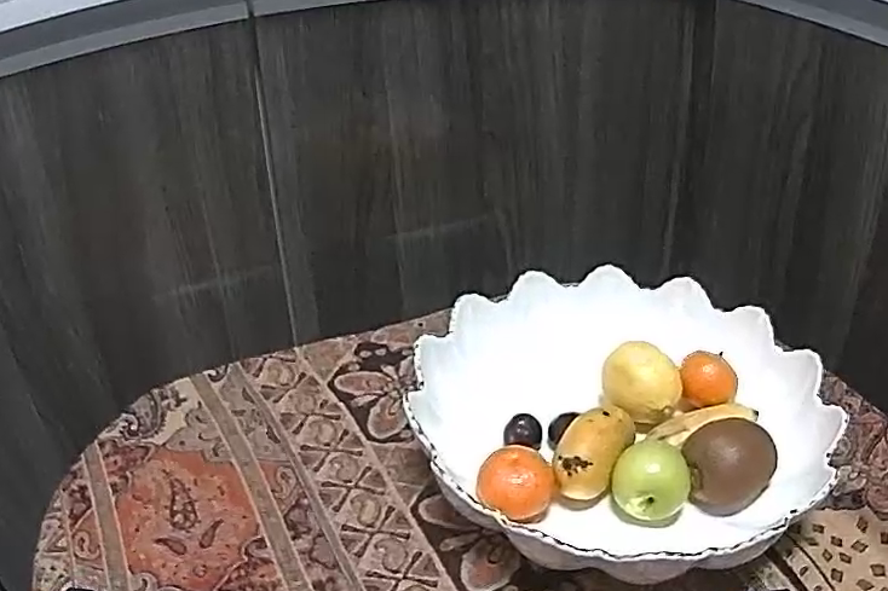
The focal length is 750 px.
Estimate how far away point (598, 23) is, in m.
0.641
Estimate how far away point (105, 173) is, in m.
0.549
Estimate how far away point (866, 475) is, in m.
0.432
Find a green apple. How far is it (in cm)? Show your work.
Pixel: (651, 482)
Edge pixels: (641, 523), (661, 441)
Span in the image = √((661 - 641)² + (523 - 441)²) = 84 px
Physical span ≈ 5.1 cm
Depth = focal length · physical span / span in the image = 750 · 5.1 / 84 = 45.5 cm
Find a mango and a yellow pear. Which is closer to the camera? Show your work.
Mango: pixel (594, 455), depth ≈ 43.8 cm
Yellow pear: pixel (639, 380), depth ≈ 49.0 cm
Comparison: 43.8 < 49.0
Answer: mango
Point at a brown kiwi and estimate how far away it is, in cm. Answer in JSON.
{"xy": [730, 464], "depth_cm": 42.5}
